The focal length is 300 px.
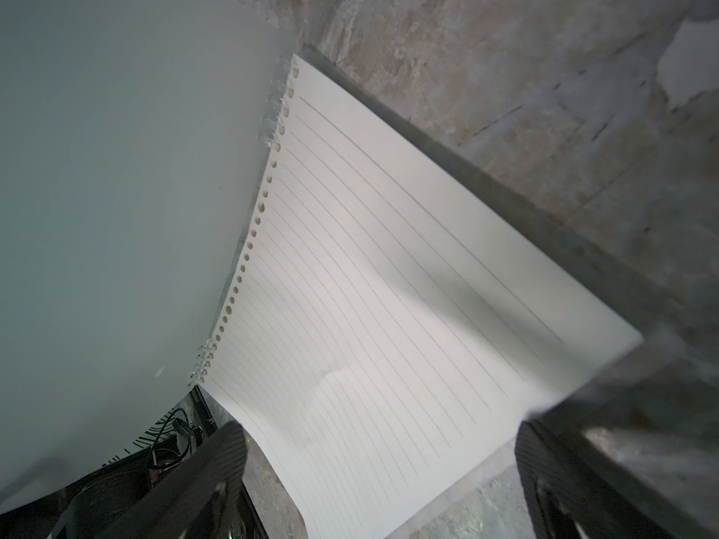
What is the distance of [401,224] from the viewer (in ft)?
0.390

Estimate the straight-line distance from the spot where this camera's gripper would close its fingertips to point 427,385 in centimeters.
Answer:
3.5

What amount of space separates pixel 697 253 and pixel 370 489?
15.7cm

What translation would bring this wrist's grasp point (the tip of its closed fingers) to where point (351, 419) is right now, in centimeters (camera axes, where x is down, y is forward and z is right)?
(2.2, 6.1, -0.8)

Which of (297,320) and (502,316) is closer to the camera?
(502,316)

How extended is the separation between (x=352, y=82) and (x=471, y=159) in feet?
0.219

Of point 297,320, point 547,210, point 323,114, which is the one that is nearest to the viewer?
point 547,210

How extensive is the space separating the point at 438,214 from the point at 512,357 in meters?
0.052

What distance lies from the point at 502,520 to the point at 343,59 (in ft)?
0.604

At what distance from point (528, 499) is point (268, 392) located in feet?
0.575

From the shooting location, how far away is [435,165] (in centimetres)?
10.8

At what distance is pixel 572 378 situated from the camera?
86mm

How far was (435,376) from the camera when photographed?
11.9 centimetres

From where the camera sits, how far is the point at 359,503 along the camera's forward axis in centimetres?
16.4

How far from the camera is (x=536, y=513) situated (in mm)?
86

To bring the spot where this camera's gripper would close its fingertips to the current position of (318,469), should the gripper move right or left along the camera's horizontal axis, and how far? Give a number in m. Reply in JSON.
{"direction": "left", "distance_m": 0.029}

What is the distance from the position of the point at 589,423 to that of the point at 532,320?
3.0cm

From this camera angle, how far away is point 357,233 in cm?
13.5

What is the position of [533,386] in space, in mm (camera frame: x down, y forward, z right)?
(35, 94, 55)

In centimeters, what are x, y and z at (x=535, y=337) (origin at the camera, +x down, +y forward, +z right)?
(2.0, 9.2, 5.5)

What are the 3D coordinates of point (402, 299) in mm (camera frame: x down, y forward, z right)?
(11, 123, 18)

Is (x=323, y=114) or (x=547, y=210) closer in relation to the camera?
(x=547, y=210)

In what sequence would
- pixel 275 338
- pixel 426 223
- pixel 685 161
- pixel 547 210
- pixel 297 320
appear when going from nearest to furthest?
pixel 685 161
pixel 547 210
pixel 426 223
pixel 297 320
pixel 275 338

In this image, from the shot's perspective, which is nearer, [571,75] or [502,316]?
[571,75]

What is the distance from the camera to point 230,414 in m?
0.315

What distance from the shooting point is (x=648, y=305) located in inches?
2.82

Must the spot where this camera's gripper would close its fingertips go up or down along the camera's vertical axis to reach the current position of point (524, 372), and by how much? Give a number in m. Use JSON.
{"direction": "up", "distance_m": 0.019}
